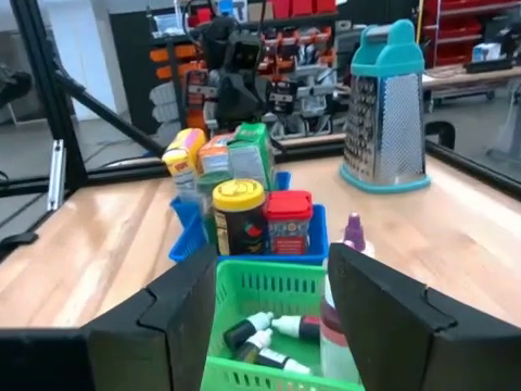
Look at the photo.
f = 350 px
### So how far away from us is the nearly blue basket at (x=190, y=216) in this picture, in millimetres? Roughly is fine.
387 mm.

### How far the fingers are from the red can at (x=290, y=204), in millimetres? Roughly is fine.
249 mm.

### What side-to-side motion aligns the claw with the nearly blue basket at (x=190, y=216), in millimetres? Roughly is fine.
63 mm to the left.

